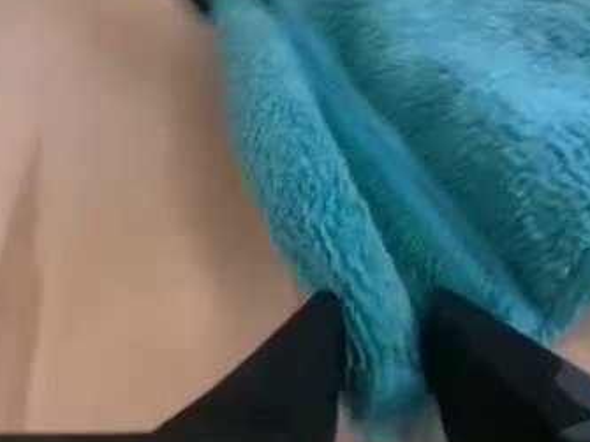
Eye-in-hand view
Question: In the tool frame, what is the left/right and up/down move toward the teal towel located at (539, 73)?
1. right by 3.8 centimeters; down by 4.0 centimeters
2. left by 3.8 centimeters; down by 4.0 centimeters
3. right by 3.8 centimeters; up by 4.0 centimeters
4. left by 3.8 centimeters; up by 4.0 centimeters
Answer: 3

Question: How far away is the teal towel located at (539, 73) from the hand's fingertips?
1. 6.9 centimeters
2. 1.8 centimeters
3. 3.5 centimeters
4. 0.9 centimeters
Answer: 1

